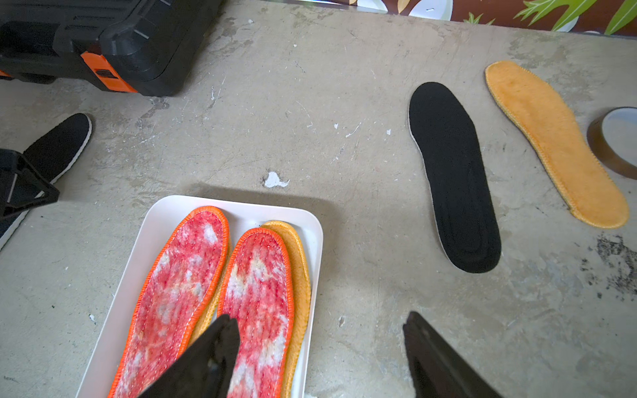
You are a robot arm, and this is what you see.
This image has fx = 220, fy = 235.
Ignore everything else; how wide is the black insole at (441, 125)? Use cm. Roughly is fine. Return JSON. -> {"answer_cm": 7}
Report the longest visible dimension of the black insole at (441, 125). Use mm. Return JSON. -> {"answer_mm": 240}
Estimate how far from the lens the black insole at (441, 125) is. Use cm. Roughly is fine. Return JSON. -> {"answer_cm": 29}
